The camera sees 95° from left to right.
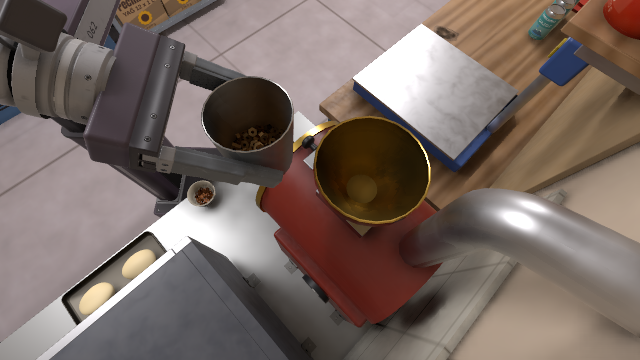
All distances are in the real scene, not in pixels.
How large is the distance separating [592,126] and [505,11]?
0.914 metres

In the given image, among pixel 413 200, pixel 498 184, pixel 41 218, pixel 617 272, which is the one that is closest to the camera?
pixel 617 272

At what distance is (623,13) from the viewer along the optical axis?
0.394 metres

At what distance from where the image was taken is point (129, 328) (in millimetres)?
487

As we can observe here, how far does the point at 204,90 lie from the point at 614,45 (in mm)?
2125

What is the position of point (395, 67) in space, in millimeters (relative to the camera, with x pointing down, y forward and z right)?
(-379, 1000, 254)

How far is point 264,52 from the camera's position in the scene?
7.344 feet

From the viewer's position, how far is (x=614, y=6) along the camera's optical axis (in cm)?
40.2

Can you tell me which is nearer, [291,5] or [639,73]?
[639,73]

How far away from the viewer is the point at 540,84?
2.379 feet

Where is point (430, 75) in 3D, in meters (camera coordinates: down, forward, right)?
(-0.349, 0.992, 0.370)

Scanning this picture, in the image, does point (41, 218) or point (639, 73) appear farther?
point (41, 218)

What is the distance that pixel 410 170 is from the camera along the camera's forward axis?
0.409 metres

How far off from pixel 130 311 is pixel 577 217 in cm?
60.8

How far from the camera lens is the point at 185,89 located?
208.5 cm

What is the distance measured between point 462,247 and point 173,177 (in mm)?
1456

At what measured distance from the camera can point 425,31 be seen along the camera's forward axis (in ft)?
3.505

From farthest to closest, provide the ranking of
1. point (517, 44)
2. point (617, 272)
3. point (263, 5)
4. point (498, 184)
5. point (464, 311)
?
point (263, 5)
point (517, 44)
point (498, 184)
point (464, 311)
point (617, 272)

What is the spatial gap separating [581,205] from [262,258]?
70.0 centimetres

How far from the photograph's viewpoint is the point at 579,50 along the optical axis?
0.483m

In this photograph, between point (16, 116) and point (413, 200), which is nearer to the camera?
point (413, 200)

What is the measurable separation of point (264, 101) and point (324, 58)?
2097mm

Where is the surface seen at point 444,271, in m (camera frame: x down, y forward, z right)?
(0.194, 0.630, 0.264)
